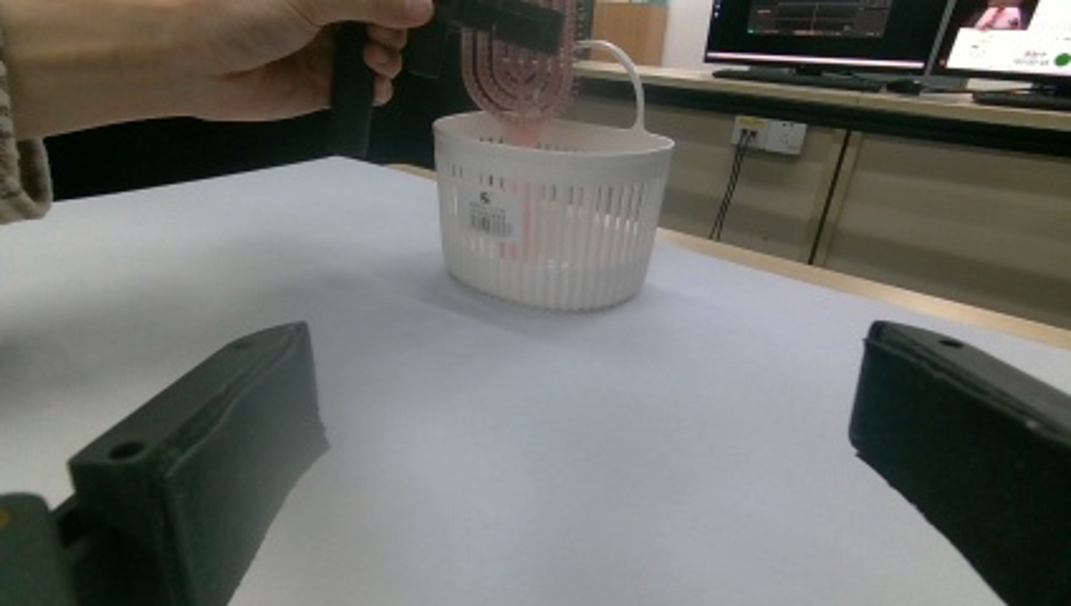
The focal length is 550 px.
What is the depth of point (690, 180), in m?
1.537
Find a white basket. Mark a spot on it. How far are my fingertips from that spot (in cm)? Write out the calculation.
Where the fingertips would meet: pixel (578, 333), depth ≈ 11.2 cm
White basket: pixel (549, 208), depth ≈ 31.2 cm
Forward = object depth - fingertip depth = 31.2 - 11.2 = 20.0 cm
Right of the fingertips ≈ 0.0 cm
Down from the fingertips ≈ -6.0 cm
Total distance = √(forward² + right² + down²) = √(20.0² + 0.0² + (-6.0)²) = 20.9 cm
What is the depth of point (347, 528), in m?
0.193
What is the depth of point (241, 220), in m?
0.474
